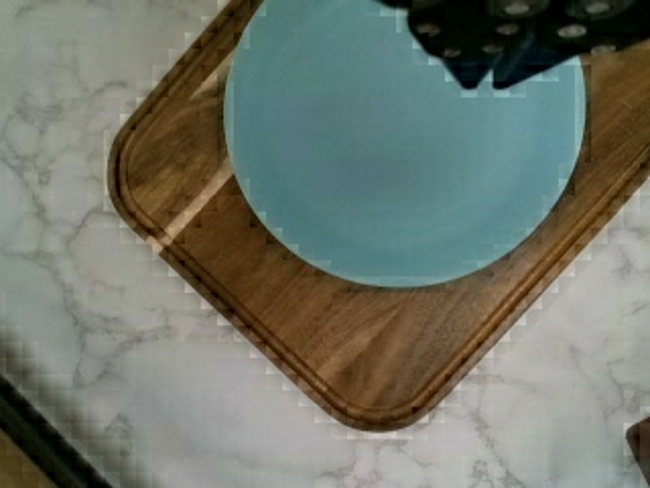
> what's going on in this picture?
a robot gripper hovers over a light blue plate on a wooden board, which sits on a white marbled surface.
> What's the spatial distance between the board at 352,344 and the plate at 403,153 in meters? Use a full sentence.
The segment joining the board at 352,344 and the plate at 403,153 has a length of 0.146 m.
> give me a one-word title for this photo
plate
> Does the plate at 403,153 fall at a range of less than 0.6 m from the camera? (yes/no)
Yes.
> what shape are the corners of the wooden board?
the corners of the wooden board are rounded.
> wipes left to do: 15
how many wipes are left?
there are 15 wipes left.
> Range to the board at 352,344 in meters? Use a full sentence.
Seen from the camera, the board at 352,344 lies at a depth of 0.465 m.
